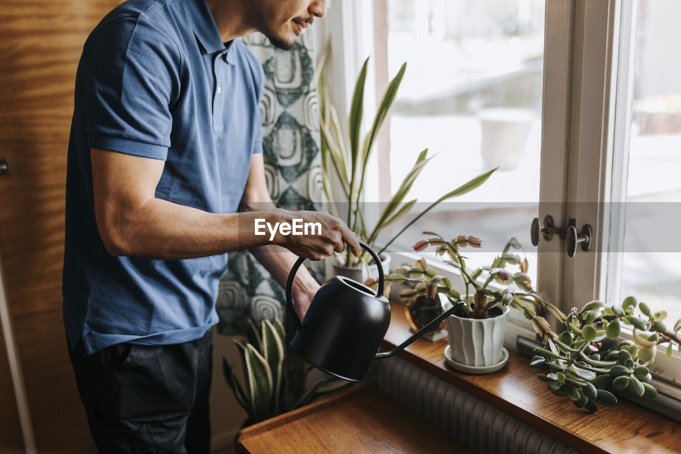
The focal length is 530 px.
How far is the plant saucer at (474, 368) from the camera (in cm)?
131.1
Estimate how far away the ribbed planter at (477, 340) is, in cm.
128.1
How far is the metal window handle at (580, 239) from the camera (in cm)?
120.1
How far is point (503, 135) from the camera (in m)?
1.509
